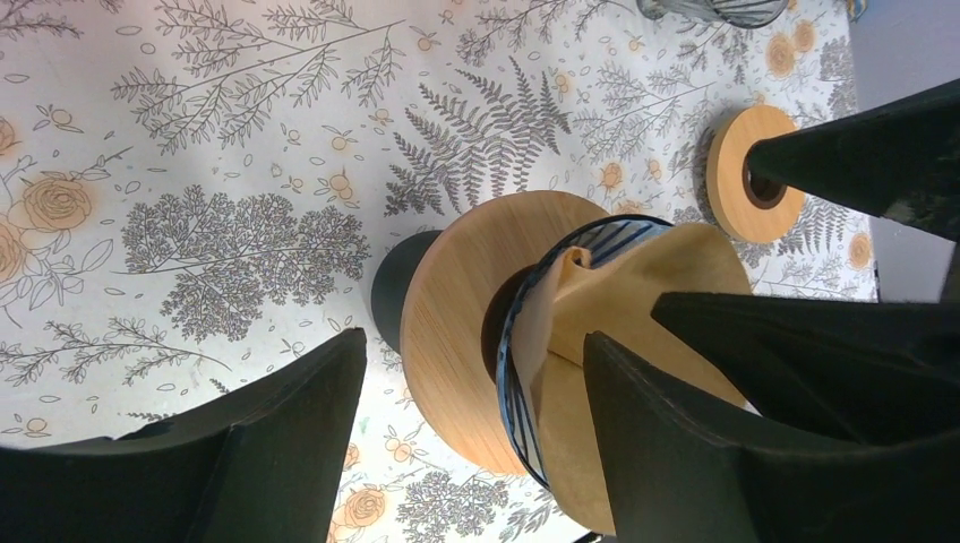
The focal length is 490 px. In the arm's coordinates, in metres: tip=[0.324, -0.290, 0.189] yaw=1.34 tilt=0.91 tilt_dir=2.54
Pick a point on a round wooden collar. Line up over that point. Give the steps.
Round wooden collar: at (498, 240)
Spot straight below the gripper: (475, 337)
Offset right in the picture: about 0.026 m
Offset up in the picture: about 0.031 m
Picture right, in the arm's axes = (cos(yaw), sin(yaw)) = (cos(1.34), sin(1.34)) = (0.229, 0.973)
Picture up, in the arm's axes = (-sin(yaw), cos(yaw)) = (-0.973, 0.229)
Move = offset right * picture right + offset up * picture up = 0.026 * (0.229, 0.973) + 0.031 * (-0.973, 0.229) = (-0.024, 0.032) m
Target = tip + move = (0.324, -0.290) + (-0.024, 0.032) = (0.300, -0.258) m
Distance to move = sqrt((-0.024)^2 + 0.032^2) = 0.040 m
Already lined up (within 0.02 m)? 0.040 >= 0.02, so no
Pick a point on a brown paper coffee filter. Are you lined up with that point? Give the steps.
Brown paper coffee filter: at (682, 255)
Spot straight below the gripper: (475, 337)
Offset right in the picture: about 0.062 m
Offset up in the picture: about 0.026 m
Picture right, in the arm's axes = (cos(yaw), sin(yaw)) = (cos(1.34), sin(1.34)) = (0.229, 0.973)
Picture up, in the arm's axes = (-sin(yaw), cos(yaw)) = (-0.973, 0.229)
Move = offset right * picture right + offset up * picture up = 0.062 * (0.229, 0.973) + 0.026 * (-0.973, 0.229) = (-0.011, 0.066) m
Target = tip + move = (0.324, -0.290) + (-0.011, 0.066) = (0.313, -0.224) m
Distance to move = sqrt((-0.011)^2 + 0.066^2) = 0.067 m
Lined up (within 0.02 m)? 0.067 >= 0.02, so no
